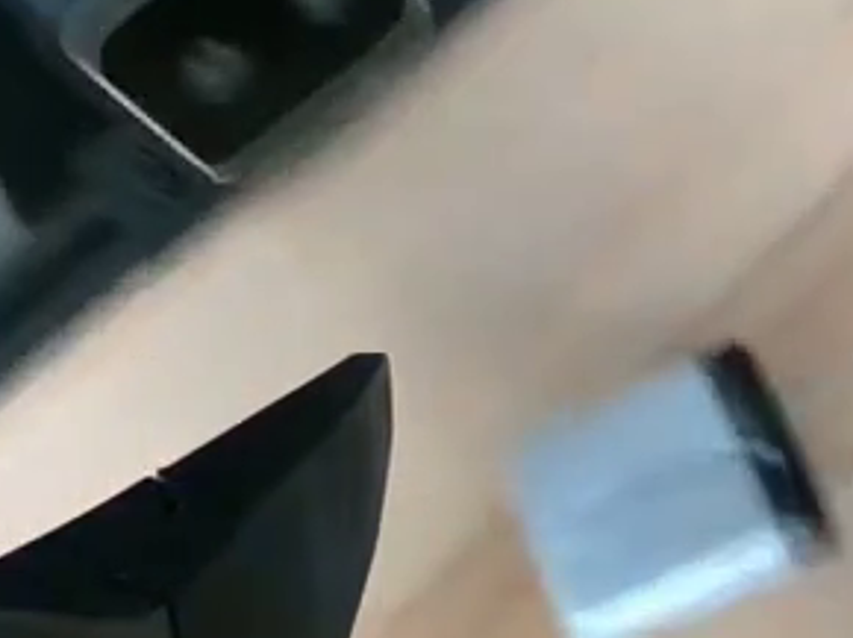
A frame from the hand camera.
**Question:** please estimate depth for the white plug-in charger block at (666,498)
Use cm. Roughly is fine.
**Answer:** Approx. 12 cm.

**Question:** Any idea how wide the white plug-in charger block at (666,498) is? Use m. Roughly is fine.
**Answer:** Approx. 0.04 m.

